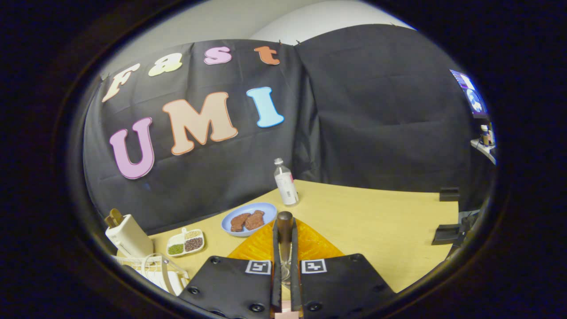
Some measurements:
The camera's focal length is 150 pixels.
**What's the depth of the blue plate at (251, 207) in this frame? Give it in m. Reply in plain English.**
The depth is 0.564 meters.

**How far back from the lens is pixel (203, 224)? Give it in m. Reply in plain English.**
Looks like 0.494 meters.

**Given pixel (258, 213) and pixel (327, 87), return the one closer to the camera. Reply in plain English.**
Pixel (258, 213) is closer.

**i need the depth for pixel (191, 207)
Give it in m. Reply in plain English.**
Close to 0.615 meters.

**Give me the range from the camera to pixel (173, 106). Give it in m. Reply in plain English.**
I'd estimate 0.535 meters.

